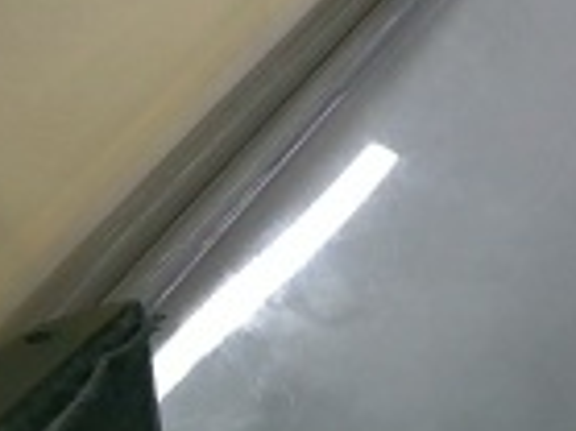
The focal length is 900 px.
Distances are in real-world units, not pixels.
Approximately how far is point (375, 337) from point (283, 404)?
0.017 meters

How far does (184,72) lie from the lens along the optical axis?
0.146 m

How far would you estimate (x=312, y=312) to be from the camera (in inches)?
5.59

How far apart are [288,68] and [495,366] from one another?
64 millimetres

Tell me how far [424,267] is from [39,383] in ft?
0.266

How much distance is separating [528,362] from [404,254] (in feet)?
0.088

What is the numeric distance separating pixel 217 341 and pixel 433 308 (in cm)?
3.4

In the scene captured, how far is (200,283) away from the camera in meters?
0.144

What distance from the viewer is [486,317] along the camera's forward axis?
0.141 metres

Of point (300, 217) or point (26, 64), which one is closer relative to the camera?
point (26, 64)

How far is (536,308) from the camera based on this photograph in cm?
14.2

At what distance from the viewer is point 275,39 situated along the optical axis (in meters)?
0.165

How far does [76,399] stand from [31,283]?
6.6 cm

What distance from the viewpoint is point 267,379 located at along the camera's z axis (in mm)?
137

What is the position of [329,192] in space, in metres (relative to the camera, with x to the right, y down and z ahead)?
(0.007, -0.004, 0.152)

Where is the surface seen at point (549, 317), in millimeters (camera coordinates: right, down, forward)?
(42, 16, 142)

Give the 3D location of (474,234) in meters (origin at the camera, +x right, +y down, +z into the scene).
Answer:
(0.031, 0.003, 0.149)

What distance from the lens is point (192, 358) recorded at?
0.454ft

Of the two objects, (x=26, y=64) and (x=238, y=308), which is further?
(x=238, y=308)

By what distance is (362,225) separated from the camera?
0.149 meters
